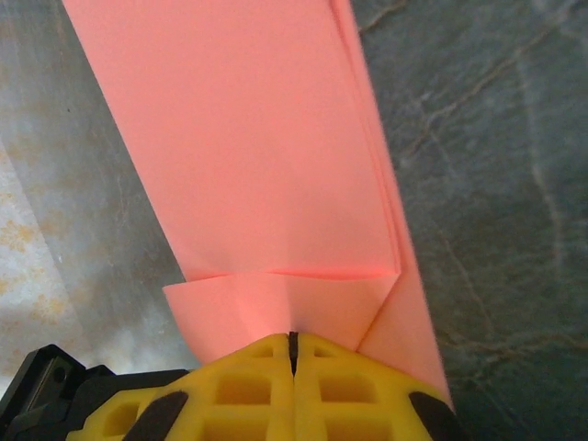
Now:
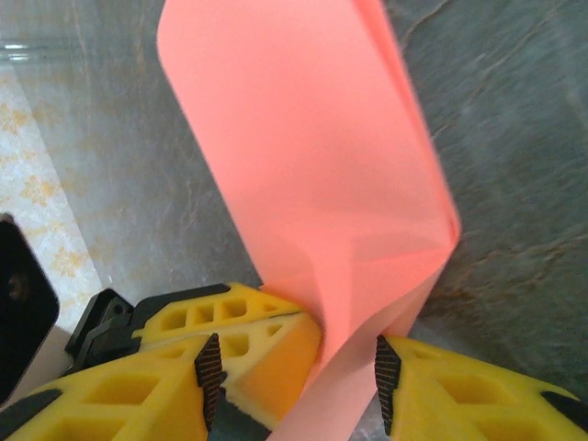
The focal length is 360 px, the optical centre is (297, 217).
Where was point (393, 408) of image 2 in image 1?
on the gripper
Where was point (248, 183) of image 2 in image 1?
[173, 194]
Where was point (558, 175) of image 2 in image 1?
[511, 268]
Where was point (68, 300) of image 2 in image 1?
[18, 277]
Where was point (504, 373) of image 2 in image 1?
on the gripper
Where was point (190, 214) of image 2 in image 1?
[123, 213]
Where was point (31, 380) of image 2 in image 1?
out of view
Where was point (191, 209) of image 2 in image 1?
[124, 208]
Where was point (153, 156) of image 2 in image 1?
[84, 143]
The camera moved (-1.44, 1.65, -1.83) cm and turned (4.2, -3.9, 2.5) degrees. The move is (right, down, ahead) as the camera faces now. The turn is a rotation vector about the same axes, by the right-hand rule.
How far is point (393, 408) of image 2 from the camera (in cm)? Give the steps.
Match in image 1: it moves with the camera, so can't triangulate
Depth ~ 8.0 cm
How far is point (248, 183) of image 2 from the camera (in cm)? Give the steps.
Match in image 1: (173, 194)
Lens distortion: small
Without the rotation = (173, 194) rotated by (-4.2, 3.9, -2.5) degrees = (200, 225)
Shift in x = 200 - 248 = -48 px
Pixels from centre = 200 - 297 = -97 px
Depth = (focal length * move right - pixels from centre * move ahead) / shift = (360 * (-1.44) - (-97) * (-1.83)) / (-48) = (-518.4 - 177.51) / (-48) = -695.91 / (-48) = 14.5 cm
